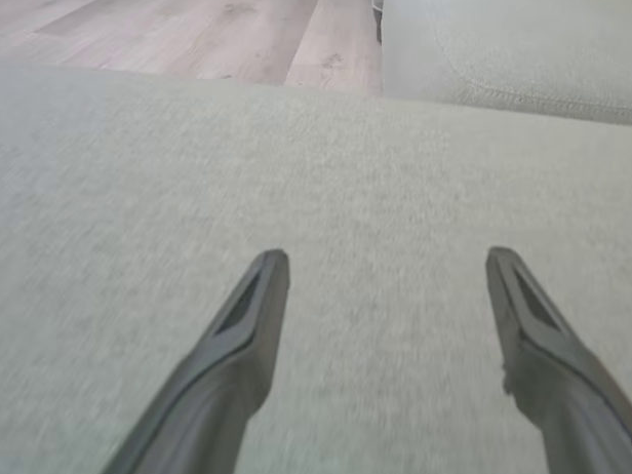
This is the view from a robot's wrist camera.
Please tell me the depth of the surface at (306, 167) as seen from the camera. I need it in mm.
Approximately 259 mm
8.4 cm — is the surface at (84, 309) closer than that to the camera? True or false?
False
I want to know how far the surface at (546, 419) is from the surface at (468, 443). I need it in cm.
Approximately 7 cm
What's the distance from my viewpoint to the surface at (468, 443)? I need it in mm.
Approximately 142 mm
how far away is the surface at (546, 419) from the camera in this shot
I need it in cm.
Approximately 8 cm
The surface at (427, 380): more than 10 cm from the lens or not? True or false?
True
